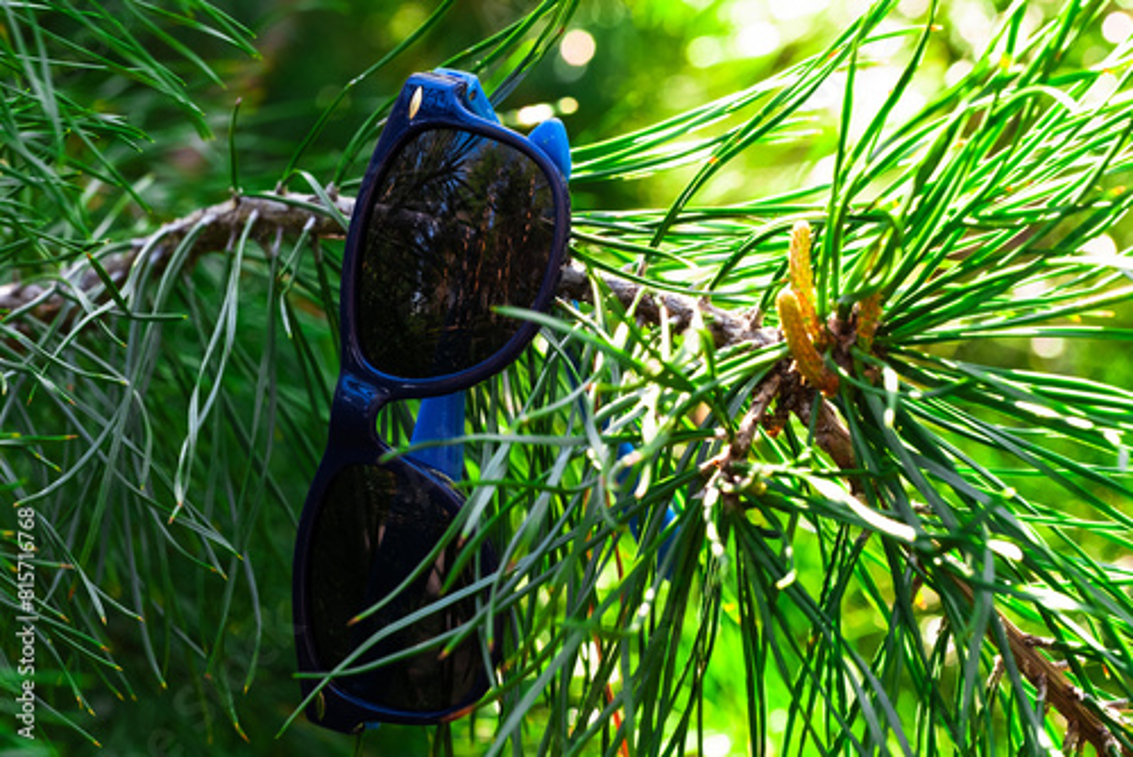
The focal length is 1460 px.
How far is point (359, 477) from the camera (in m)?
0.318
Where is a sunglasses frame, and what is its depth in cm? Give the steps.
Pixel: (384, 388)
Edges: (334, 728), (465, 75)
Span in the image = √((465 - 334)² + (728 - 75)²) = 666 px
Actual span ≈ 14.3 cm
Distance = focal length · actual span / span in the image = 1460 · 14.3 / 666 = 31.3 cm
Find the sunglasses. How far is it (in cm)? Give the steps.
Pixel: (424, 347)
Edges: (365, 724), (474, 80)
Span in the image = √((474 - 365)² + (724 - 80)²) = 653 px
Actual span ≈ 14.1 cm
Distance = focal length · actual span / span in the image = 1460 · 14.1 / 653 = 31.5 cm
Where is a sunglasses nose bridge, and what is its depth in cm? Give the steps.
Pixel: (354, 411)
Edges: (350, 445), (359, 379)
Span in the image = √((359 - 350)² + (445 - 379)²) = 67 px
Actual span ≈ 1.4 cm
Distance = focal length · actual span / span in the image = 1460 · 1.4 / 67 = 30.5 cm
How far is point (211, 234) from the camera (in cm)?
37.5
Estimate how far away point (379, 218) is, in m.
0.317
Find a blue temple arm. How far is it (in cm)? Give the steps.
Pixel: (452, 404)
Edges: (438, 468), (542, 123)
Span in the image = √((542 - 438)² + (468 - 123)²) = 360 px
Actual span ≈ 7.9 cm
Distance = focal length · actual span / span in the image = 1460 · 7.9 / 360 = 32.0 cm
